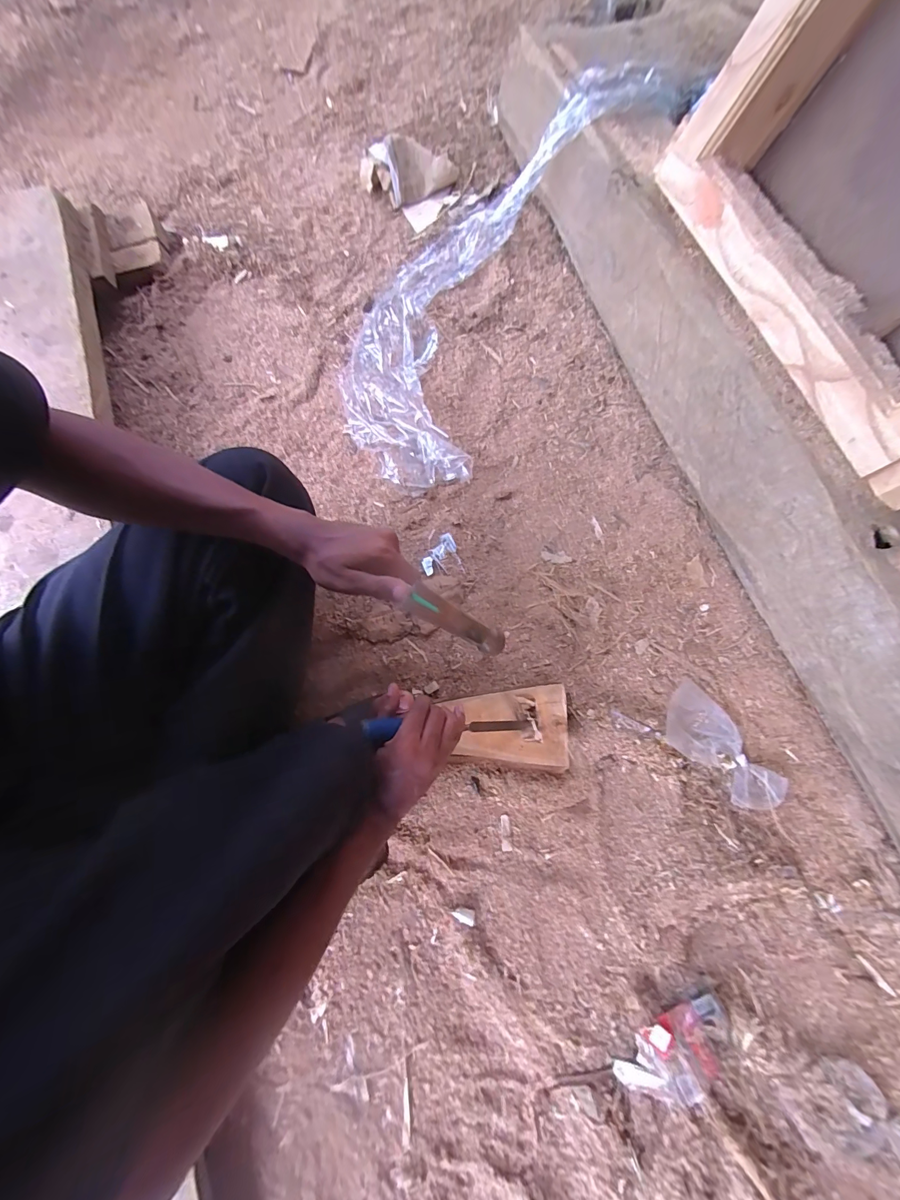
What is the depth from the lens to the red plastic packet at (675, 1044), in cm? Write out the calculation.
Opposite edges: (611, 1066), (719, 1066)
Actual size parallel to the image plane ≈ 12.1 cm
Apparent size = 719 − 611 = 108 px
Focal length ≈ 410 px
Depth = focal length × actual size ÷ apparent size = 410 × 12.1 ÷ 108 = 45.9 cm
